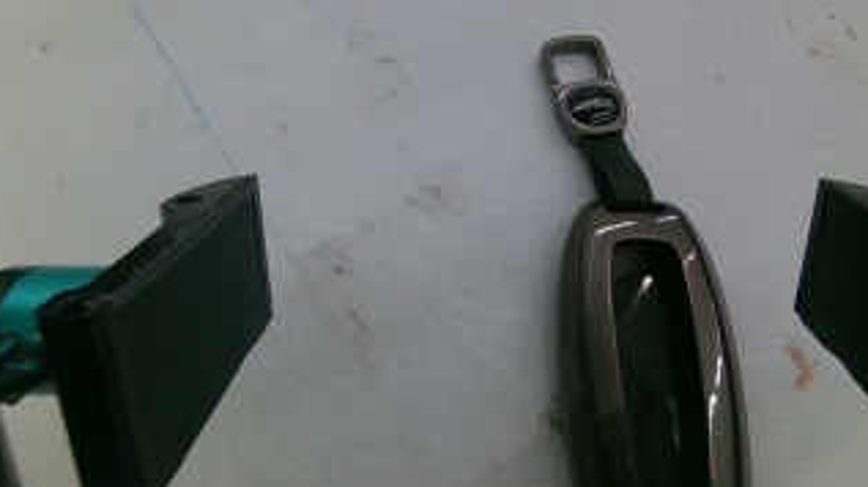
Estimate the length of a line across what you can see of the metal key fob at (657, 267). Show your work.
Physical span ≈ 3.7 cm
Opposite edges: (563, 277), (710, 263)
Span in the image = √((710 − 563)² + (277 − 263)²) = 148 px
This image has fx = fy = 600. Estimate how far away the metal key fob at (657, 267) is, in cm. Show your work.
Distance = focal length × physical span ÷ span in the image = 600 × 3.7 ÷ 148 = 15.0 cm
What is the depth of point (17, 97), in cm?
19.7
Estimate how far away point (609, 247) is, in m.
0.151
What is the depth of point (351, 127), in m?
0.190
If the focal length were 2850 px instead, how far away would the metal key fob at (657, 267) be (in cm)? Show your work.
Distance = focal length × physical span ÷ span in the image = 2850 × 3.7 ÷ 148 = 71.2 cm
